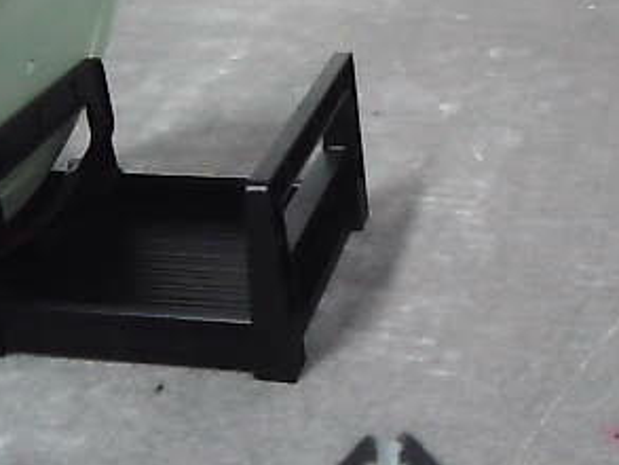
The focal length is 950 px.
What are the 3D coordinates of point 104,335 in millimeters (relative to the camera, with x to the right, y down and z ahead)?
(-75, 38, 357)

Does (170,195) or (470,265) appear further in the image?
(170,195)

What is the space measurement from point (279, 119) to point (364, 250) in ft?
0.491

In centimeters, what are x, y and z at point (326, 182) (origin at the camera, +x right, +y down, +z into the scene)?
(0.7, -2.0, 38.1)

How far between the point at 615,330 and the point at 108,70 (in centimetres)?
39.7

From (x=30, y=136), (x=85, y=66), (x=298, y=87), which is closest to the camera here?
(x=30, y=136)

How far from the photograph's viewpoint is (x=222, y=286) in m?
0.386

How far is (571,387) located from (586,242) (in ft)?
0.308

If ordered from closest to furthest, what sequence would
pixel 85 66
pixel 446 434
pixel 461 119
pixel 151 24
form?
pixel 446 434 → pixel 85 66 → pixel 461 119 → pixel 151 24

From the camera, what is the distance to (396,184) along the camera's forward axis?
456mm

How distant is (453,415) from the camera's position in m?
0.313

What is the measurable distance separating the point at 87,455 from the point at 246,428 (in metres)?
0.052

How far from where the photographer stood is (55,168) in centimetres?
44.5

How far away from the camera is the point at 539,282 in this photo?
1.220ft

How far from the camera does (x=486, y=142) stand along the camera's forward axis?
0.483 meters

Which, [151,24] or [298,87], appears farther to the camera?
[151,24]

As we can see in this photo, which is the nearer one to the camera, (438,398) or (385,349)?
(438,398)

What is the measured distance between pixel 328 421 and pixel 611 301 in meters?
0.121

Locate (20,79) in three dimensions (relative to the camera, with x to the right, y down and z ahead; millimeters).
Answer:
(-105, -56, 363)

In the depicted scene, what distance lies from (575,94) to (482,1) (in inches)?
6.71

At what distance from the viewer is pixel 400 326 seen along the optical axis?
0.359m

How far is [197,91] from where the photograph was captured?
1.904 ft

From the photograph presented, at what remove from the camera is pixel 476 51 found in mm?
591
